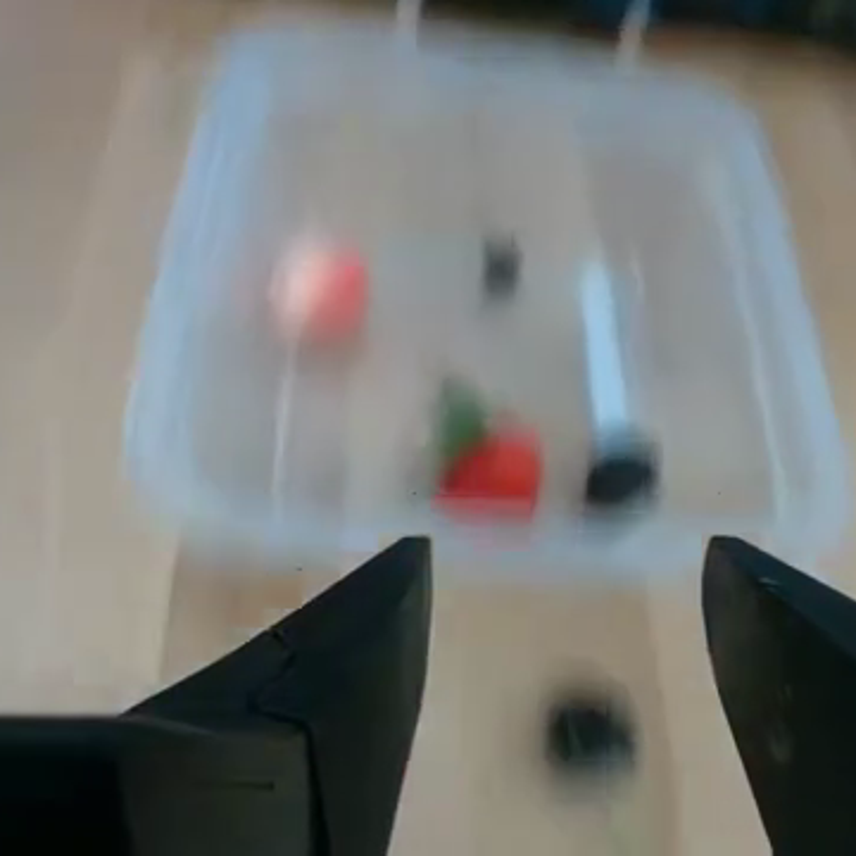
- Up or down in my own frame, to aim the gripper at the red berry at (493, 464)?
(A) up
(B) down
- B
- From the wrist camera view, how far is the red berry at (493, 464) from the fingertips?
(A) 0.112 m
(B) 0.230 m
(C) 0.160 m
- A
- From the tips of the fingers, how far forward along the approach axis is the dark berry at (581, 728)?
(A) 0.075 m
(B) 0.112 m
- A
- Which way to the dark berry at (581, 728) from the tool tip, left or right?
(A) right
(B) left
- A
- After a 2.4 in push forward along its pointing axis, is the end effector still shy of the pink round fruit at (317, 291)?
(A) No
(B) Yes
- B
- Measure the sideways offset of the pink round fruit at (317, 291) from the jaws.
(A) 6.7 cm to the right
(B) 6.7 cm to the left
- B
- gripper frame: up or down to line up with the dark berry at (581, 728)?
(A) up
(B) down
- B
